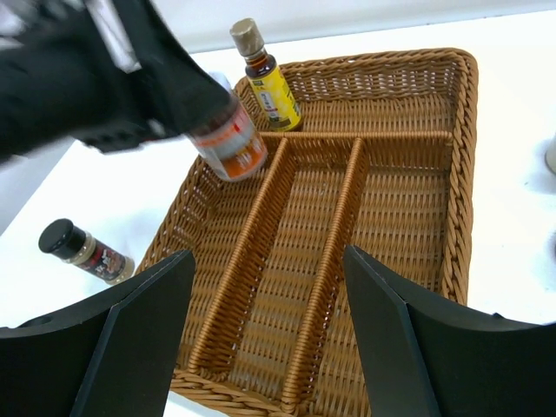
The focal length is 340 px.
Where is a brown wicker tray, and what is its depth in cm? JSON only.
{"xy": [375, 174], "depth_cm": 37.6}
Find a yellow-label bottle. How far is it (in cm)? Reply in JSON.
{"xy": [271, 89], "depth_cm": 38.8}
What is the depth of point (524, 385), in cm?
4.4
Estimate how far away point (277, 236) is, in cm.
37.6
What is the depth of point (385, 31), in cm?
52.3
